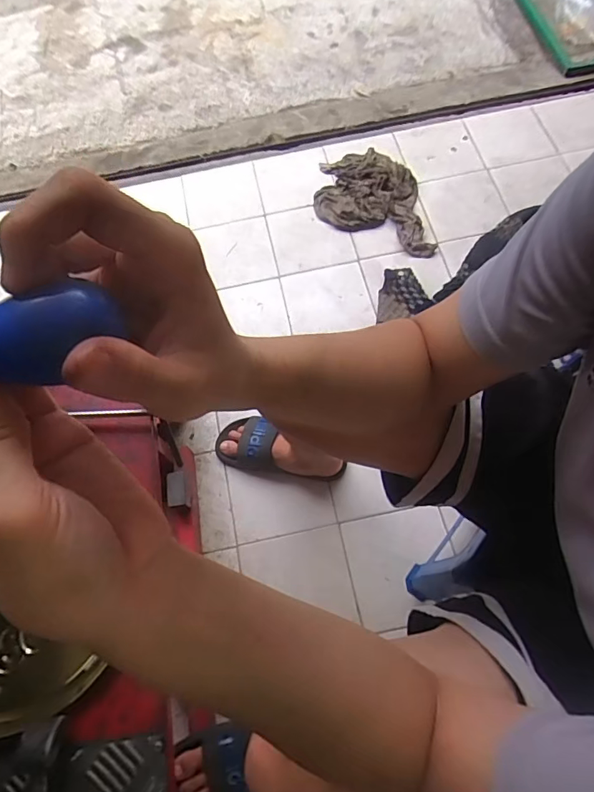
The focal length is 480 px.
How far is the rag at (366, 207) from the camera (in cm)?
119.8
